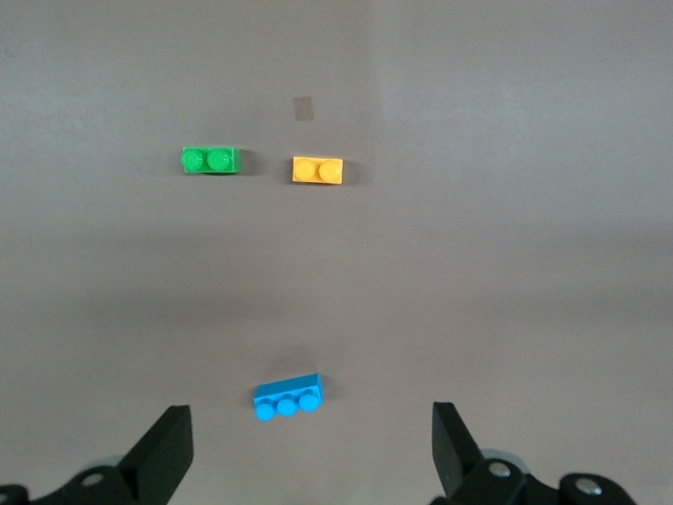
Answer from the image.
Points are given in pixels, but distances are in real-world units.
(1) Between pixel (543, 302) and pixel (570, 124), what's the distance? Roughly is fine. Tell me briefly.
Solution: As the crow flies, pixel (543, 302) to pixel (570, 124) is 252 mm.
(2) What depth would a depth sensor at the camera report for pixel (265, 465)? Roughly is fine. Use a full sentence.
Solution: In this image, the depth of pixel (265, 465) is roughly 648 mm.
(3) Looking at this photo, is pixel (33, 113) farther from the camera than pixel (262, 476)? (Y/N)
Solution: N
(4) Distance, pixel (169, 340) to pixel (262, 476)? Roughly is fine. Tell me briefly.
Solution: The distance from pixel (169, 340) to pixel (262, 476) is 267 mm.
(5) What's the distance from my viewpoint to pixel (570, 124)? Roughly is fine. Use a full sentence.
Solution: From where the picture was taken, pixel (570, 124) is about 546 mm away.
